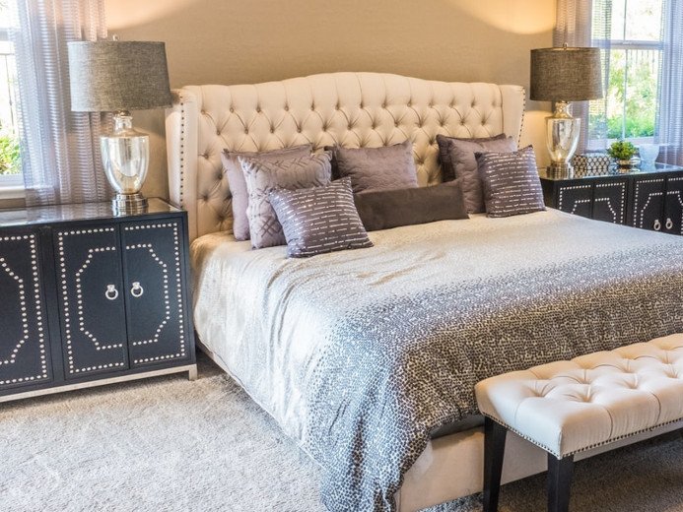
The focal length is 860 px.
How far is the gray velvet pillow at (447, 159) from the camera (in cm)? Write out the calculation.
Edges: (435, 137), (506, 137)
Actual size ≈ 38.6 cm
Apparent size = 506 - 435 = 71 px
Distance from the camera = focal length × actual size / apparent size = 860 × 38.6 / 71 = 467.5 cm
